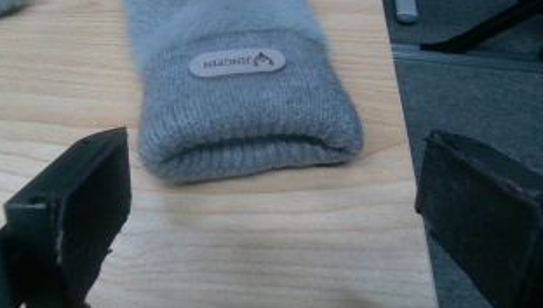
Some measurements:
What's the camera's distance to point <49, 169>? In meters, please. Roughly is fine. Leave out the unit.
0.07
Please report the distance between the lens and point <160, 169>. In meters, please. Roughly is fine. Leave out the unit.
0.13
From where this photo was taken, how far away is point <348, 207>? In meters, please. Roughly is fine. Leave out the unit.
0.14
Compare the depth of point <354, 230> and point <65, 117>; which is closer to the camera?
point <354, 230>
What's the 3D distance point <354, 230> to point <160, 169>? In meters, please. Roughly is fine. Leave out the unit.
0.07
Looking at this photo, what's the depth of point <188, 247>? In meters, please. Roughly is fine. Leave out the unit.
0.13
How far into the scene is point <181, 162>, counting from the camera? In meters, please. Roughly is fine. Leave out the unit.
0.13
